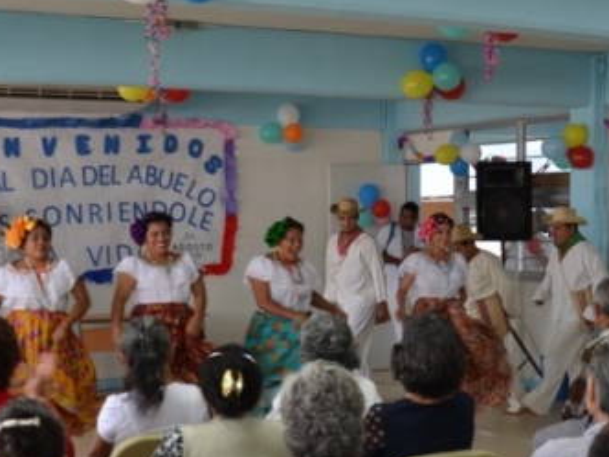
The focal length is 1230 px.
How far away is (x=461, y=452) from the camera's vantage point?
3.57m

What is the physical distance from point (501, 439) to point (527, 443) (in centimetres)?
20

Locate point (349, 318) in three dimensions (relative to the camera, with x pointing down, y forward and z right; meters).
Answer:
(0.66, 8.94, 0.33)

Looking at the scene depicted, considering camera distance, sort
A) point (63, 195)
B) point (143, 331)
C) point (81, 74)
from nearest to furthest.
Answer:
point (143, 331) < point (81, 74) < point (63, 195)

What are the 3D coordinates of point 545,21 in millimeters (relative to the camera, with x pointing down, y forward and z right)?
(-988, 6014, 1161)

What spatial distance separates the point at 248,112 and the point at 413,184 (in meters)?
1.91

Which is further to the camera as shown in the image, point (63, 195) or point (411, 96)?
point (63, 195)

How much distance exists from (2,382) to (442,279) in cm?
607

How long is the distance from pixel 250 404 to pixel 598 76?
23.5ft

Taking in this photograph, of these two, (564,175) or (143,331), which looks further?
(564,175)

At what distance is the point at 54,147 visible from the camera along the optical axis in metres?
10.7

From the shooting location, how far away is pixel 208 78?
8809 millimetres

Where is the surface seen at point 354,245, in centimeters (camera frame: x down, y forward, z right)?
(13, 912, 37)

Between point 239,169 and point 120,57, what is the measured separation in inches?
122

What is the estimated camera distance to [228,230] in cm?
1145

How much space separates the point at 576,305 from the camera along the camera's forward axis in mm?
9029

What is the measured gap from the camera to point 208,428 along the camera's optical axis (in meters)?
3.43

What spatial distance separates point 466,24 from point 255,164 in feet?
19.3

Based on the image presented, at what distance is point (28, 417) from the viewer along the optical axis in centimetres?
242

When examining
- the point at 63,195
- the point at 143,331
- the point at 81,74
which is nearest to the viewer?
the point at 143,331

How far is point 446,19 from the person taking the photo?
226 inches

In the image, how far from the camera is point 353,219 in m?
9.19
